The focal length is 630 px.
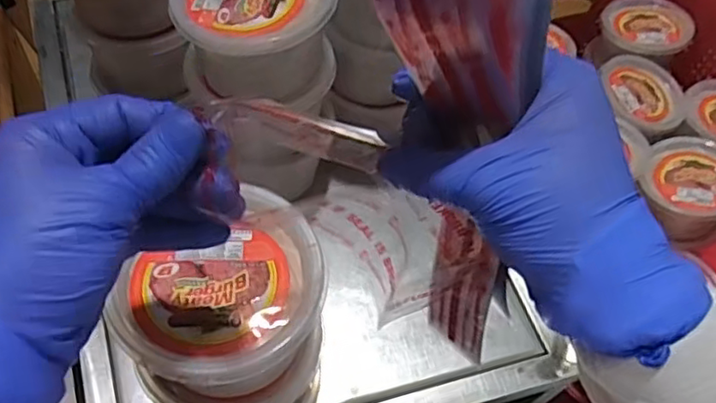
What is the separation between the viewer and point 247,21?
1.522 ft

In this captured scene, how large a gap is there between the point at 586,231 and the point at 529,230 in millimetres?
19

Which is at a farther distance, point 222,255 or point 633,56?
point 633,56

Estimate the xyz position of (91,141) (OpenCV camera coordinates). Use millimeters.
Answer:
(-99, -22, 226)

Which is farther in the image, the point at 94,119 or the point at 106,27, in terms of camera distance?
the point at 106,27

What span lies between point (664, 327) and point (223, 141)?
0.174 meters

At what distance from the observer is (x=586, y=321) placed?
234mm

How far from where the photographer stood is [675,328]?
230 mm

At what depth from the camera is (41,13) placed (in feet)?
2.458

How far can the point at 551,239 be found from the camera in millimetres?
234

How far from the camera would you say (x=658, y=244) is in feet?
0.778

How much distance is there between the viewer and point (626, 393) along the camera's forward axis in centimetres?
25.0

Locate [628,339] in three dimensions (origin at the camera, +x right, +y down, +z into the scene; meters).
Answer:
(0.094, 0.050, 0.229)

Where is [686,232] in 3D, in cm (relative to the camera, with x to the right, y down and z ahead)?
(40.7, 4.4, 83.7)

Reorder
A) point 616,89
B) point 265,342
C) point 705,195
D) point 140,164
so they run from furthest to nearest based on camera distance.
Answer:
1. point 616,89
2. point 705,195
3. point 265,342
4. point 140,164

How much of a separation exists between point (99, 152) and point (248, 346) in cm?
13.5

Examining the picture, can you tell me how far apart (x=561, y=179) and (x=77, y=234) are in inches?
6.64

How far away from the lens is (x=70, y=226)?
197 mm

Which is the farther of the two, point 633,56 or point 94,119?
point 633,56

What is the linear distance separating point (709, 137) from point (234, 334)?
780mm

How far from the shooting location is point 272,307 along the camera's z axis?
13.06 inches

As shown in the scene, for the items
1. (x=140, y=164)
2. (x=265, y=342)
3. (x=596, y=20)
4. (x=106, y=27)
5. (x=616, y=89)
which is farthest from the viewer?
(x=596, y=20)

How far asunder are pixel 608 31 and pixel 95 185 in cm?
93.1
